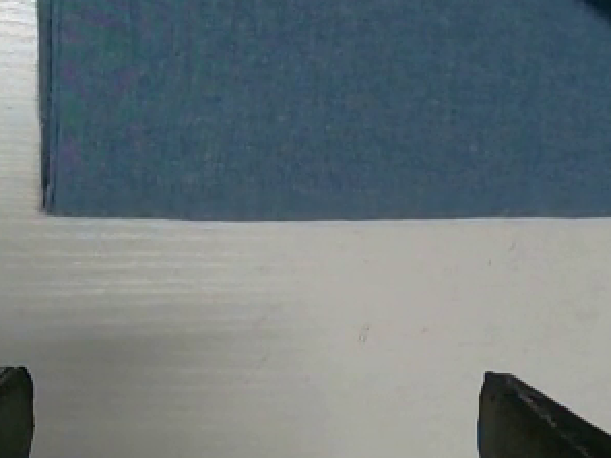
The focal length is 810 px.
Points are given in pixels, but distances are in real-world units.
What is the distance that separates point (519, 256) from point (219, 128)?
13.1 cm

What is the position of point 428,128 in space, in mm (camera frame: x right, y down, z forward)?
(43, -35, 291)

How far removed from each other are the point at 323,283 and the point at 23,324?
0.337ft

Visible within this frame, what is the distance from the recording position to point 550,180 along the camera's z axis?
0.315m

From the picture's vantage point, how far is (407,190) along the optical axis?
293 millimetres

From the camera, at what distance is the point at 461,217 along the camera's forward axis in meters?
0.304

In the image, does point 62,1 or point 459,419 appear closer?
point 62,1

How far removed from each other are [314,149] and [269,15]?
0.150ft

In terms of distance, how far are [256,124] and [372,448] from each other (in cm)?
13.4

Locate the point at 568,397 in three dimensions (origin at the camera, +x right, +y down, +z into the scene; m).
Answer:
(0.112, 0.072, 0.343)

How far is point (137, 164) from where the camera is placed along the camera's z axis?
0.255 m

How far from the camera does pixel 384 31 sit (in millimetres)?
278

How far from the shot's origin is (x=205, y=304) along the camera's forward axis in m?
0.274

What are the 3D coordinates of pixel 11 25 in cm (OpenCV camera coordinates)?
(-8.5, -5.8, 23.6)

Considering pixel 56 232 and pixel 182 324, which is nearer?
pixel 56 232

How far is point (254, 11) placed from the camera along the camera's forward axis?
0.853ft

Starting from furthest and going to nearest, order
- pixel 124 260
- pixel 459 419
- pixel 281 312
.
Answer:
pixel 459 419 → pixel 281 312 → pixel 124 260

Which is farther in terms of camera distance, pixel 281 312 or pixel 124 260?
pixel 281 312

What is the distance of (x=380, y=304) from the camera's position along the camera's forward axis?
0.984 feet

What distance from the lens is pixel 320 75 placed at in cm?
27.2

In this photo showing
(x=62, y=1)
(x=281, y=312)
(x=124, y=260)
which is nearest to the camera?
(x=62, y=1)

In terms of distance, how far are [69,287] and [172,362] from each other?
44 millimetres

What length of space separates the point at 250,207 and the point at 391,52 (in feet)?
0.231
